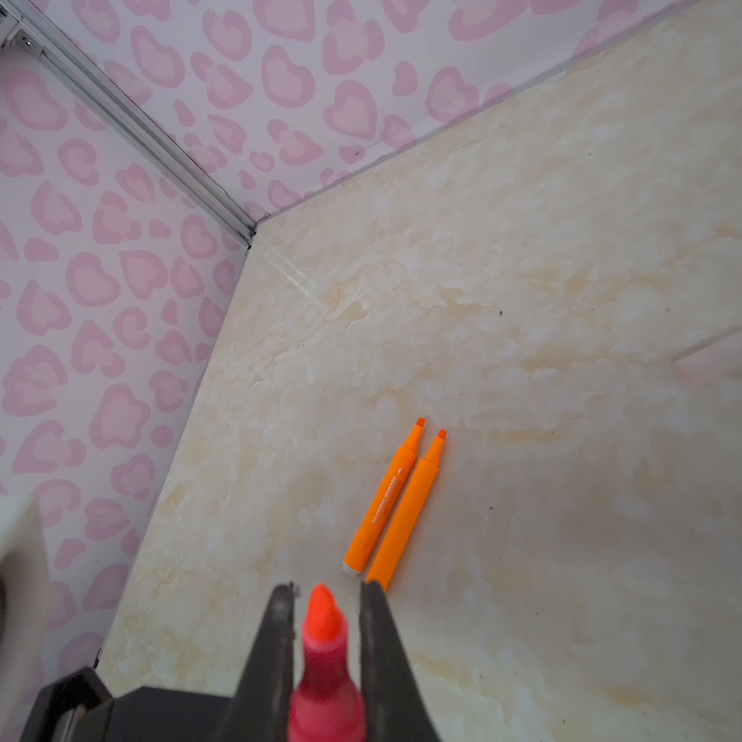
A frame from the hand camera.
Q1. my fingertips and the pink-red pen at (326, 674): how far apart? Answer in a sentence.
A1. The pink-red pen at (326, 674) is located 0.03 m from the end effector's fingertips.

